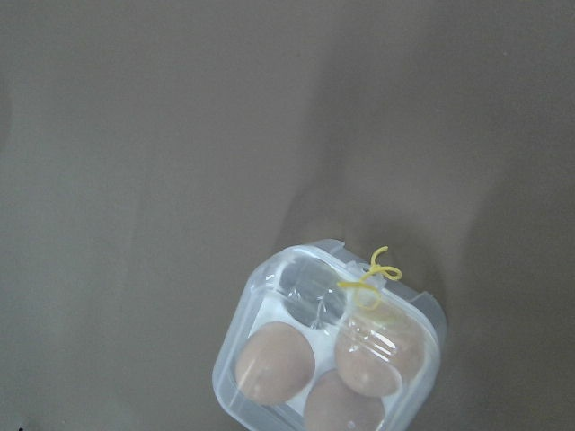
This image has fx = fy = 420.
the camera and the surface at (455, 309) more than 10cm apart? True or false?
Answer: True.
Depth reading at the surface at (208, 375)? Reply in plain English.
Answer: 32.6cm or so.
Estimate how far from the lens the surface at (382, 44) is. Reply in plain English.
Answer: Approximately 22.7cm.
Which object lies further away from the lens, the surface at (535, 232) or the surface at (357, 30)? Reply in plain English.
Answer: That would be the surface at (357, 30).
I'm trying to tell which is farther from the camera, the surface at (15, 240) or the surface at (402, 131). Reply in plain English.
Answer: The more distant is the surface at (15, 240).
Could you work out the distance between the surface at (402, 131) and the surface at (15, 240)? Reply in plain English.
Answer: Close to 43.0cm.
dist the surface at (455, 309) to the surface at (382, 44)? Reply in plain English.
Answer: They're about 14.9cm apart.
